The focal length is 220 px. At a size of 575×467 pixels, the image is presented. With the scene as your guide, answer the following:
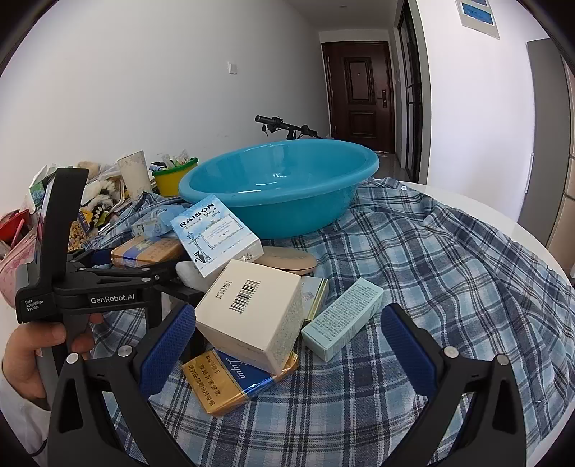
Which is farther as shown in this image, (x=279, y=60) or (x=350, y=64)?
(x=350, y=64)

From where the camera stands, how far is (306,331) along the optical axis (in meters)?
0.164

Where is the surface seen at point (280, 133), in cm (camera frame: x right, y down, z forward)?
(-5.7, -99.8, 189.1)

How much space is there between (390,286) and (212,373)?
0.635ft

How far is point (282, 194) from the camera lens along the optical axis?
0.230m

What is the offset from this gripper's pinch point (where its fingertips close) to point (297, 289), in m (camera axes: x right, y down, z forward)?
(0.006, -0.004, 0.014)

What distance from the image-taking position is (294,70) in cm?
197.8

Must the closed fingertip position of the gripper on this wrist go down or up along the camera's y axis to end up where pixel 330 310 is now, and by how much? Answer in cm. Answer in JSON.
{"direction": "down", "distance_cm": 2.2}

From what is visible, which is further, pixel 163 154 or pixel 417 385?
pixel 163 154

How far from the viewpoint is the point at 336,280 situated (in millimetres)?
237

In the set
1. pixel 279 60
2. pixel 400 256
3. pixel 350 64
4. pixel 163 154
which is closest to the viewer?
pixel 400 256

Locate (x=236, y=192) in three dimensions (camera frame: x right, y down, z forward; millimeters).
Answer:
(-110, -108, 474)

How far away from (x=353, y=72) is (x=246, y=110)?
2.973 meters

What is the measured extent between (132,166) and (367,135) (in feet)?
13.228

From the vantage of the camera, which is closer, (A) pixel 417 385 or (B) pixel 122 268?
(A) pixel 417 385

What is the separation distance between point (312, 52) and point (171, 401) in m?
3.810

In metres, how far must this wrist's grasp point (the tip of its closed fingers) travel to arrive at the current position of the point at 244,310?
0.027

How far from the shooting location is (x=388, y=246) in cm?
26.4

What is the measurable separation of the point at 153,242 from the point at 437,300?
31.2cm

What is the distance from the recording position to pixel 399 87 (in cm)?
234.3

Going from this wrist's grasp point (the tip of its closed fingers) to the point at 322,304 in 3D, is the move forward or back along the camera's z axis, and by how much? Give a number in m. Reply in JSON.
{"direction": "forward", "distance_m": 0.076}

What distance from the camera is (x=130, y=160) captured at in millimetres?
448

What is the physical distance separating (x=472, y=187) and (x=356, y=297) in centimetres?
166.7

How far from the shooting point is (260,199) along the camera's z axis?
23.0cm

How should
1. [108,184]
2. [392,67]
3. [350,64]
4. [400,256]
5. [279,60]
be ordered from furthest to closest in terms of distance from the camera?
1. [350,64]
2. [392,67]
3. [279,60]
4. [108,184]
5. [400,256]

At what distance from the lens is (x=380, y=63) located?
263.8 centimetres

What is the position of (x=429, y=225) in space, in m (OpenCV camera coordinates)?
(0.221, -0.023, 0.289)
